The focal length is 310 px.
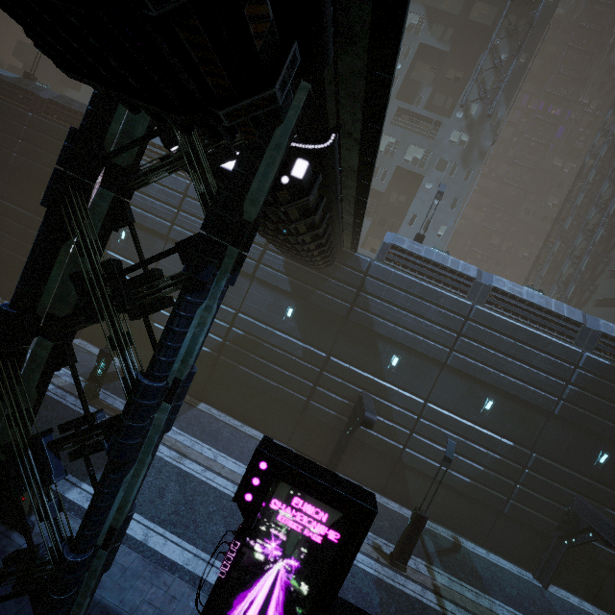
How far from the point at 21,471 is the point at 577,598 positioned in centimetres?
2527

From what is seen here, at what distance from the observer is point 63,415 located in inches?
502

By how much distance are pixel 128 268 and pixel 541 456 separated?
2107 centimetres

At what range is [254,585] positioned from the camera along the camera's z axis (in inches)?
215

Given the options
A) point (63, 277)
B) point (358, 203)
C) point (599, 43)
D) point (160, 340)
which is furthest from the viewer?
point (599, 43)

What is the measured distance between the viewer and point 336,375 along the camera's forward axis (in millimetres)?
17703

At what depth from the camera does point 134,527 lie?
9.55 metres

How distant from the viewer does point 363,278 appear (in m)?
17.9

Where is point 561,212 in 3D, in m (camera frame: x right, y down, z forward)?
(31.75, -11.82, 38.41)

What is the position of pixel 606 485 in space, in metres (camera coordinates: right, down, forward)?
(15.91, 9.47, 16.34)

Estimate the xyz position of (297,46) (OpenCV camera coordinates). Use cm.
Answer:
(-10, -271, 320)

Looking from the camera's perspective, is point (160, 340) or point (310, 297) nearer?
point (160, 340)

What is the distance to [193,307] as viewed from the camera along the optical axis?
467 centimetres

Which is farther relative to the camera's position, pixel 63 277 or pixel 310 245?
pixel 310 245

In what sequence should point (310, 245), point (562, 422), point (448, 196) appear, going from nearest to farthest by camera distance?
point (310, 245) → point (562, 422) → point (448, 196)

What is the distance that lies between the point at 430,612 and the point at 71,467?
13.9 metres

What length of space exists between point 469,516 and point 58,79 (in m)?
57.0

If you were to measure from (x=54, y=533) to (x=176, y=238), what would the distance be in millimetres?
16488

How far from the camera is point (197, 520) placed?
1075 centimetres

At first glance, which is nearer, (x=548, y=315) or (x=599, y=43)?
(x=548, y=315)

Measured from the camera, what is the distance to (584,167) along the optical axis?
38062mm

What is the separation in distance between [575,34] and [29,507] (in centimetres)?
8573

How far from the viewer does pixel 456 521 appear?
1708 centimetres
